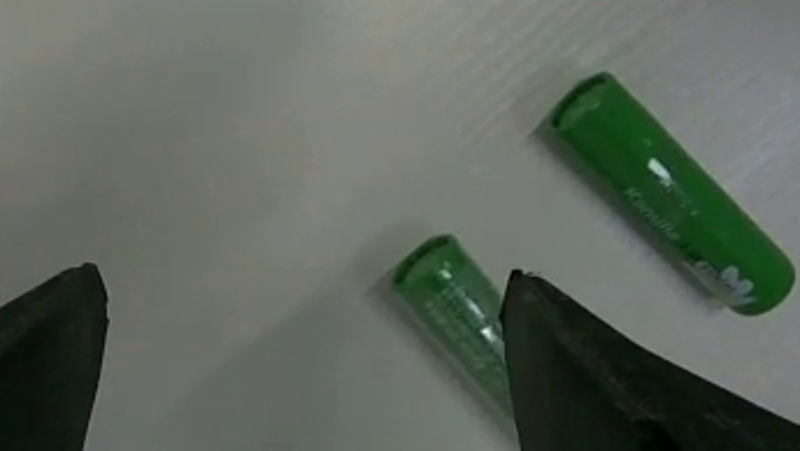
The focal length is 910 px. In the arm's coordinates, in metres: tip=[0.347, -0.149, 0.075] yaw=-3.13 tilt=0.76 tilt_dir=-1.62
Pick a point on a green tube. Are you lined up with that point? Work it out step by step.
Green tube: at (605, 129)
Spot straight below the gripper: (298, 223)
Gap right in the image ≈ 0.069 m
Gap up in the image ≈ 0.022 m
Image right, in the arm's axes = (cos(yaw), sin(yaw)) = (cos(-3.13), sin(-3.13)) = (-1.000, -0.012)
Image up, in the arm's axes = (-sin(yaw), cos(yaw)) = (0.012, -1.000)
Move = gap right · image right + gap up · image up = 0.069 · (-1.000, -0.012) + 0.022 · (0.012, -1.000) = (-0.069, -0.023) m
New position = tip + move = (0.347, -0.149) + (-0.069, -0.023) = (0.278, -0.172) m
Distance to move = √((-0.069)² + (-0.023)²) = 0.073 m
Lined up (within 0.02 m)? 0.073 ≥ 0.02, so no
